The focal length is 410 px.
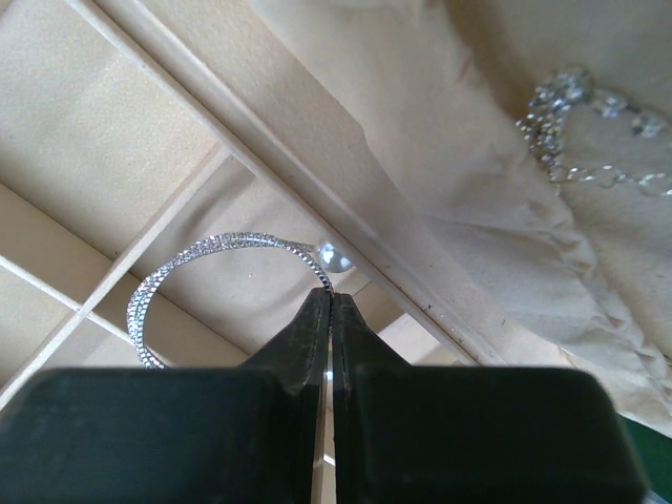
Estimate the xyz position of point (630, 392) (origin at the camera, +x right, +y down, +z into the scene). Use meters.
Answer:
(0.072, 0.035, 0.100)

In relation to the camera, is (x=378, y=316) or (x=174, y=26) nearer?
(x=174, y=26)

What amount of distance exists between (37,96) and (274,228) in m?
0.087

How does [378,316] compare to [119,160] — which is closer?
[119,160]

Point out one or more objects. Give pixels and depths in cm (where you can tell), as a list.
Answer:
- glossy pale bead (333, 255)
- box (95, 116): 13.4 cm
- chain (547, 126)
- silver bracelet (210, 246)

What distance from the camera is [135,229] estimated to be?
15.3 centimetres

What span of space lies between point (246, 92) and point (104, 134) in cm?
7.8

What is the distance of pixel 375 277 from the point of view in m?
0.112

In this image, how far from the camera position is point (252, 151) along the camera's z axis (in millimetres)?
94

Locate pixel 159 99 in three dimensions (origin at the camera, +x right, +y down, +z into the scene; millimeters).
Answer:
(-59, -50, 134)

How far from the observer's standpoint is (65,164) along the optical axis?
0.458 ft

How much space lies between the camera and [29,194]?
0.142 meters

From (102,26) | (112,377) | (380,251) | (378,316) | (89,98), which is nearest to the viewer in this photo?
(112,377)

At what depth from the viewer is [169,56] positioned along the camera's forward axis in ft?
0.266

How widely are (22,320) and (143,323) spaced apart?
6.6cm

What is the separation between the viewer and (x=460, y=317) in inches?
4.88

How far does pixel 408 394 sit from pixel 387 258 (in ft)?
0.258

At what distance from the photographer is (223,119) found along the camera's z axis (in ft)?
0.291
